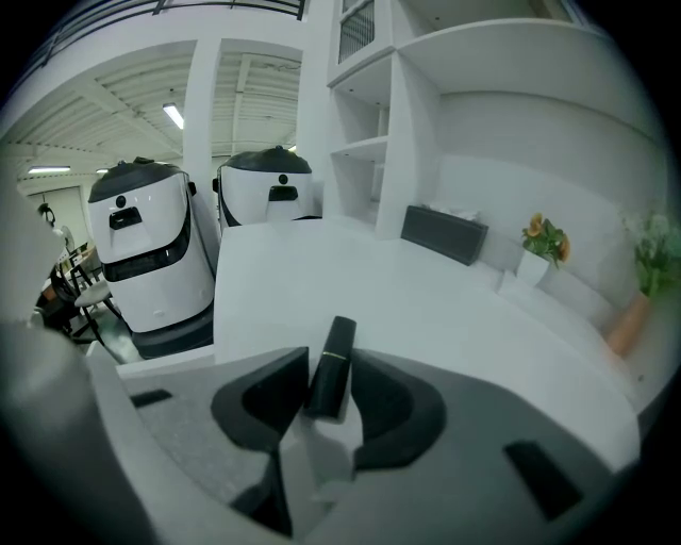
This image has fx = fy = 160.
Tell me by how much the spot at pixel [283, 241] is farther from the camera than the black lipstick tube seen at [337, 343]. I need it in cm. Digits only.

23.4

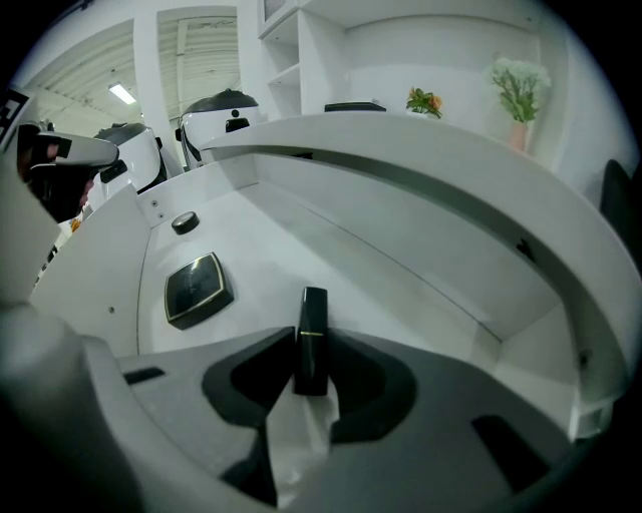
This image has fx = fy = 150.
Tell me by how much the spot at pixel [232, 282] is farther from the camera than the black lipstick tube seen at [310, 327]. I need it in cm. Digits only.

4.1

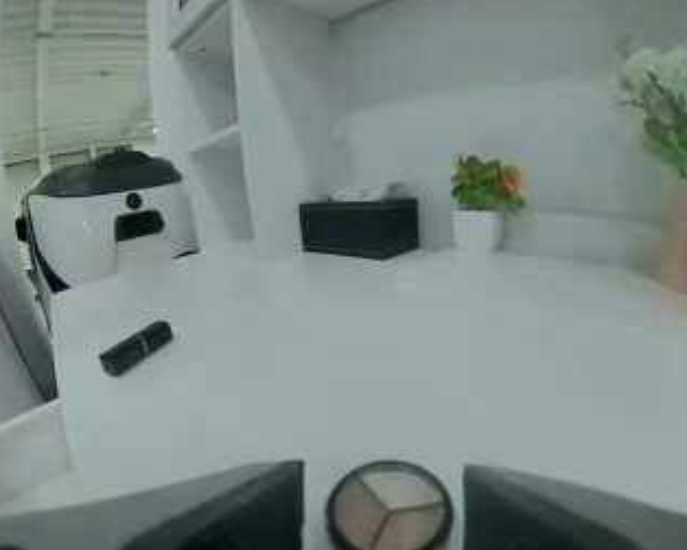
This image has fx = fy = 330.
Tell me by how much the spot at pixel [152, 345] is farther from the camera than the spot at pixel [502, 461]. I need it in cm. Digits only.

15.0

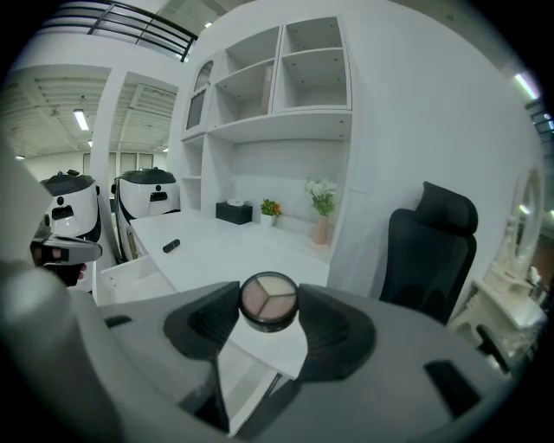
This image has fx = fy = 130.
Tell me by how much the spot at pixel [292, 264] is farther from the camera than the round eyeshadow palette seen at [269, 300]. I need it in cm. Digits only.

32.3

